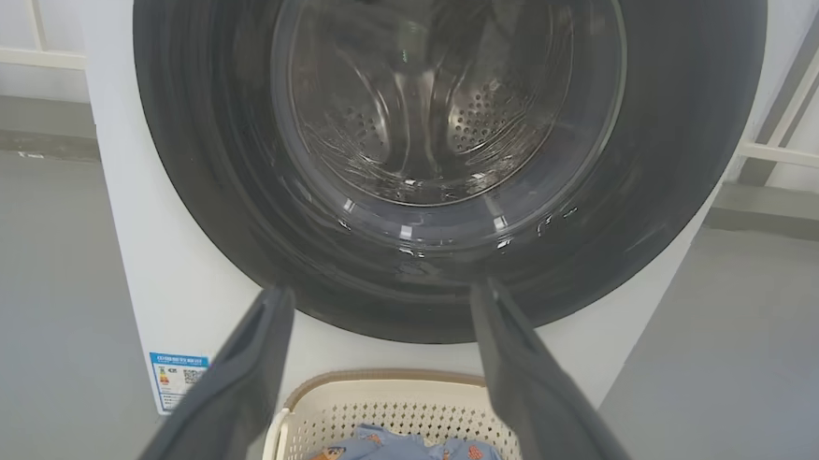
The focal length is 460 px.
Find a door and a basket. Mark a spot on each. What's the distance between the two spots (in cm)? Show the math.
Door: at (219, 72), depth: about 35.1 cm
Basket: at (396, 385), depth: about 53.8 cm
Difference across the image: about 33.7 cm
Depth difference = 53.8 - 35.1 = 18.7 cm
Straight-line distance = sqrt(difference across the image^2 + depth difference^2) = sqrt(33.7^2 + 18.7^2) = 38.5 cm
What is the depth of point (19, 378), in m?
0.591
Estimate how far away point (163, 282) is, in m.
0.462
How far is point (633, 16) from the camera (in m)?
0.342
